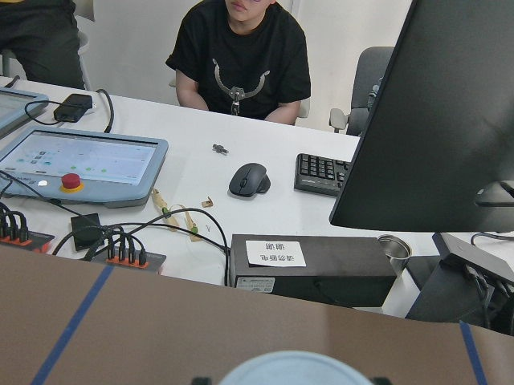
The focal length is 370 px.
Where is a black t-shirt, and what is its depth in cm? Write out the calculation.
Location: (270, 55)
Opposite edges: (171, 55), (307, 63)
Span in the image = sqrt((307 - 171)^2 + (63 - 55)^2) = 136 px
Real span: about 51.0 cm
Distance = focal length * real span / span in the image = 370 * 51.0 / 136 = 138.8 cm
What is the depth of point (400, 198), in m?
0.453
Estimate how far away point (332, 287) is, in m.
0.514
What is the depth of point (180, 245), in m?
0.602
